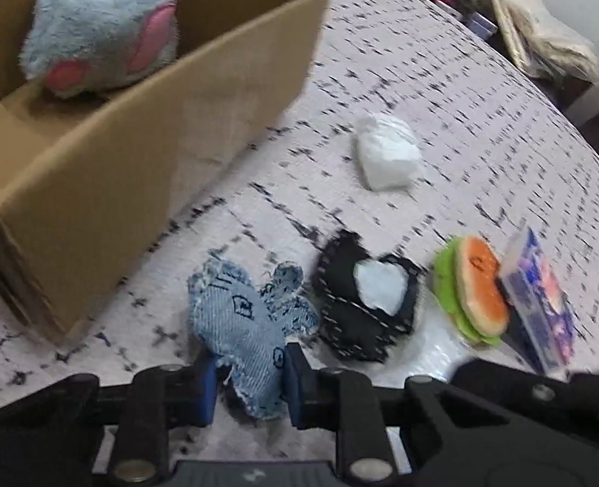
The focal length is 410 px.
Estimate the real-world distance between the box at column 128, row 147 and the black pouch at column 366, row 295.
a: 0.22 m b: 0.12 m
b
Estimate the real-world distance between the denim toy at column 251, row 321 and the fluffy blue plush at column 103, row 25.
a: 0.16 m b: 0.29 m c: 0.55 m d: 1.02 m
a
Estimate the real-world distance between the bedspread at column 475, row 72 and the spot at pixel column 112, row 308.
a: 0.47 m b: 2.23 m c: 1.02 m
a
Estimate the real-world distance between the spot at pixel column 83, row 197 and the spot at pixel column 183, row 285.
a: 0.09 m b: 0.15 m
a
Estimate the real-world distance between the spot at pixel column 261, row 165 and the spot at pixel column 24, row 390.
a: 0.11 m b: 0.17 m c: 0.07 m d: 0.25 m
b
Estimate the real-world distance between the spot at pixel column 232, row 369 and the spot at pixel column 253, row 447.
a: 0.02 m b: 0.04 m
b
